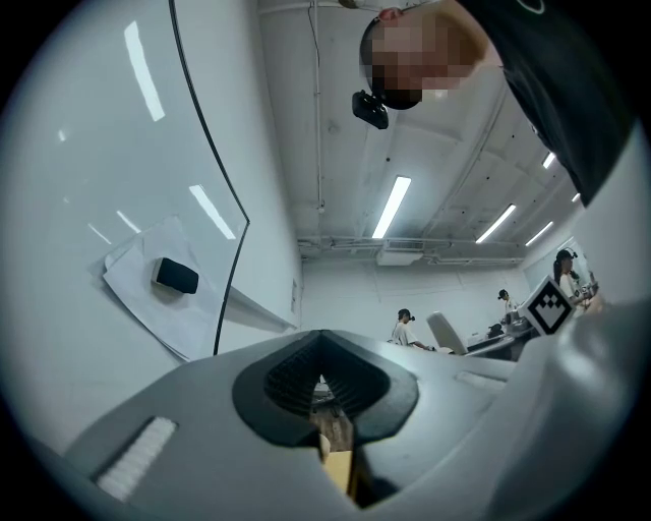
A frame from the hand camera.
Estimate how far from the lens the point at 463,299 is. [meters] 3.258 m
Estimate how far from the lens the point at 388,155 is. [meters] 1.995 m
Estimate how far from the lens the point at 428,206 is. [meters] 2.765 m
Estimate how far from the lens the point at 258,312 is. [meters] 1.495 m
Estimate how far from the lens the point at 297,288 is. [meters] 2.937 m
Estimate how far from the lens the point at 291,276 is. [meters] 2.467 m
